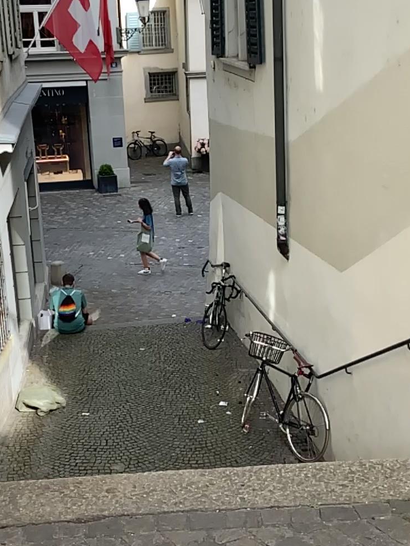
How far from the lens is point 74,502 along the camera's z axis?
2965 millimetres

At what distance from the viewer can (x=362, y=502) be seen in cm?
287

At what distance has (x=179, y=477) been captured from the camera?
3.09m

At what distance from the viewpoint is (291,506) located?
2869 mm
